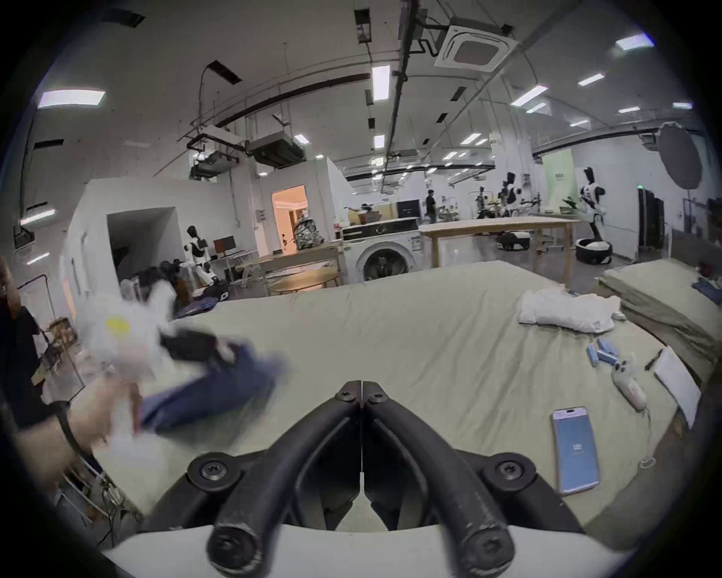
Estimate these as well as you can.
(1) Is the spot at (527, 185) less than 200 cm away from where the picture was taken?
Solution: no
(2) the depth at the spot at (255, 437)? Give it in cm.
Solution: Looks like 30.3 cm.
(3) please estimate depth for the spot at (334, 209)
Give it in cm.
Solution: The depth is 618.9 cm.
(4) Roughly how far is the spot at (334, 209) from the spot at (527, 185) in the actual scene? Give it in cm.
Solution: The distance is about 595.6 cm.
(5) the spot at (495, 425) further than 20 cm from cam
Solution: yes
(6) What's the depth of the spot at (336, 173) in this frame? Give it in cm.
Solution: 667.5 cm or so.
